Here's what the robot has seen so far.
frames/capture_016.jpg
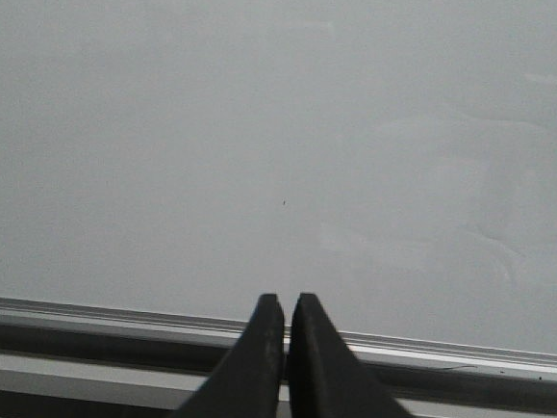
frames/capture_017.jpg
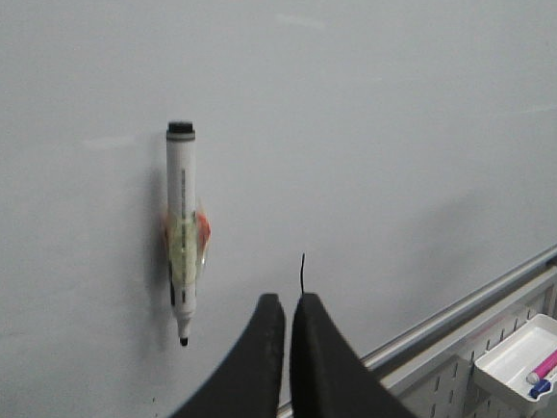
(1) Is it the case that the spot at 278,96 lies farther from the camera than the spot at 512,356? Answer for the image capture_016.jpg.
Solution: No.
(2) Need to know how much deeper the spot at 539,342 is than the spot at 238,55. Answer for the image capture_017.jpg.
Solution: 43.2 centimetres.
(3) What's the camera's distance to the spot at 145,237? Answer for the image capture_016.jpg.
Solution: 29.2 centimetres.
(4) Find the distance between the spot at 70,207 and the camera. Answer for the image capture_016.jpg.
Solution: 28.8 centimetres.
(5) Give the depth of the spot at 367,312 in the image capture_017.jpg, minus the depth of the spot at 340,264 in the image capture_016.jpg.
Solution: 13.5 centimetres.
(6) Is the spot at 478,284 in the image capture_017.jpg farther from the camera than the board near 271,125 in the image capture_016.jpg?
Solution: Yes.
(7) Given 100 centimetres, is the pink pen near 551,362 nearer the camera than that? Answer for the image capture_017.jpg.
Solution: Yes.
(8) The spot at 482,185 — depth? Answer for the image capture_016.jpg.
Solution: 26.6 centimetres.
